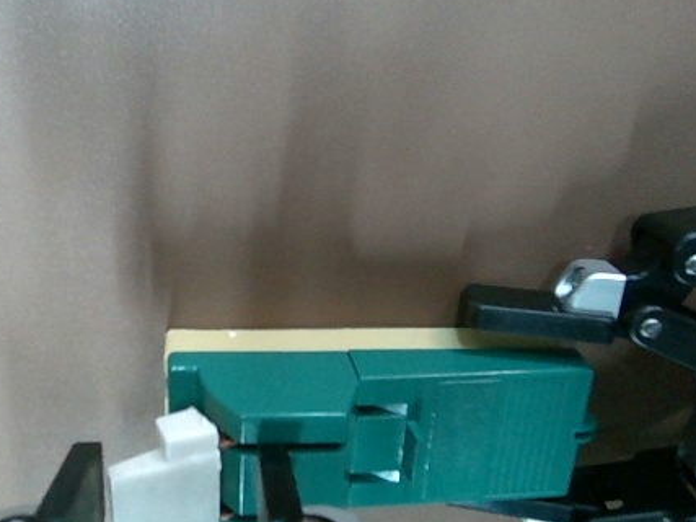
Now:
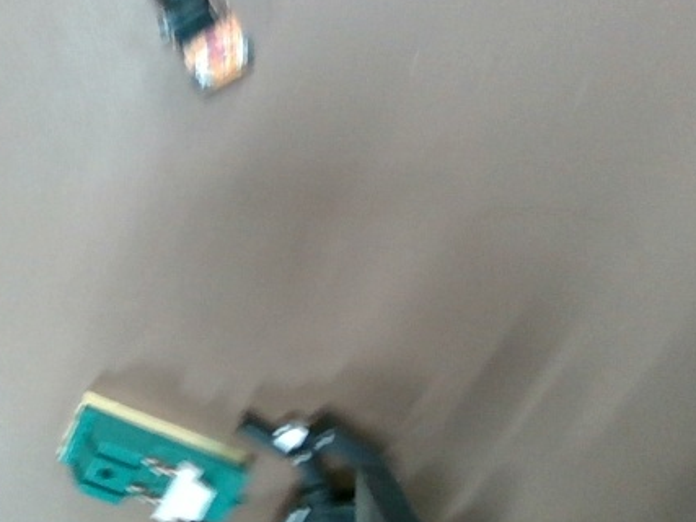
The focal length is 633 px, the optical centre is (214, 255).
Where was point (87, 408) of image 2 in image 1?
[181, 360]
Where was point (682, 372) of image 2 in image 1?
out of view
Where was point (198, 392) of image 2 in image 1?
[389, 241]
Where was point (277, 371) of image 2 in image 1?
[541, 121]
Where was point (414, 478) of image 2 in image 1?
out of view
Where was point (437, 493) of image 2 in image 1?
out of view
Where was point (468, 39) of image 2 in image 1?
out of view
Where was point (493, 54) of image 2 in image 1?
out of view
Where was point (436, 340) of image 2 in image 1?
out of view
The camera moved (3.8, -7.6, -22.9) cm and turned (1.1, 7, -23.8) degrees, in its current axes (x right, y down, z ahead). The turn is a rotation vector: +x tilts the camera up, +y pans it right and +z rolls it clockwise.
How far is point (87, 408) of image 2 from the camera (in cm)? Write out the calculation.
Same point in image 1: (181, 360)
Lens distortion: small
With the camera's turn undone = (181, 360) rotated by (-1.1, -7, 23.8) degrees = (61, 335)
Disparity in y = 335 - 408 = -73 px
Pixels from centre = 335 - 255 = 80 px
Depth = (focal length · move down - pixels from centre · move ahead) / disparity = (633 · (-7.6) - 80 · (-22.9)) / (-73) = (-4810.8 - (-1832)) / (-73) = -2978.8 / (-73) = 40.8 cm
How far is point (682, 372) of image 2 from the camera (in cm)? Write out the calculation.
Same point in image 1: out of view, so can't triangulate
Estimated depth ≈ 43.6 cm
